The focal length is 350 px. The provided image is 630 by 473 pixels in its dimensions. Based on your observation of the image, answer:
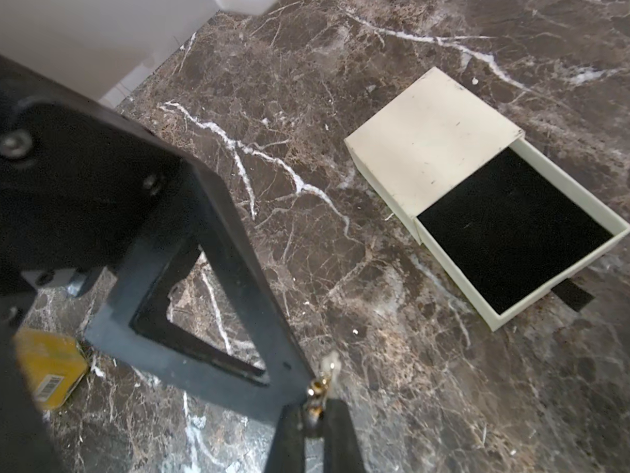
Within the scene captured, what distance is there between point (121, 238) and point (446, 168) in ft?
0.567

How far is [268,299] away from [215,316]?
0.181m

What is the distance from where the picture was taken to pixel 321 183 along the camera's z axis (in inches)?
11.07

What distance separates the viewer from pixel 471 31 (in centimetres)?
28.4

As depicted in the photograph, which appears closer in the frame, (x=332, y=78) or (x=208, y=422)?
(x=208, y=422)

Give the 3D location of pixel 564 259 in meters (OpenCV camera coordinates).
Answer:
(0.128, 0.011, 0.180)

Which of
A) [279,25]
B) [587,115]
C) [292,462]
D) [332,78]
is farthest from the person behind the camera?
[279,25]

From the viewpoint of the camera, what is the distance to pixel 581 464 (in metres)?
0.163

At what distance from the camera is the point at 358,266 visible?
0.241 metres

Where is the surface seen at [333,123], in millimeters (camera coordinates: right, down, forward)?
(16, -93, 302)

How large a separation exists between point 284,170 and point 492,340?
7.73 inches

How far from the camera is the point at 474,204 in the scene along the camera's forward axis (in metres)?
0.210

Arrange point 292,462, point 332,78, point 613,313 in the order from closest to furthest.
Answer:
point 292,462 → point 613,313 → point 332,78

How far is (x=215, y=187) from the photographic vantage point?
0.118 m

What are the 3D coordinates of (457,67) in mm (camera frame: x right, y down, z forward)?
(114, -126, 275)

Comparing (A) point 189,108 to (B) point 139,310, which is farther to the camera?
(A) point 189,108

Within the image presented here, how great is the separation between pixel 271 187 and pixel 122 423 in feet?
0.671

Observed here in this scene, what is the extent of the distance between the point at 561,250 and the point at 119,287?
205mm

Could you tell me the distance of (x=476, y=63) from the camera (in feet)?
0.885

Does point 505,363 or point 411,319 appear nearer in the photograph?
point 505,363

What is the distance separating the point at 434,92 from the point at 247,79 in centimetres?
22.1

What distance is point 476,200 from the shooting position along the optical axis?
8.28 inches

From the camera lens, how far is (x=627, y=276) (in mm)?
183
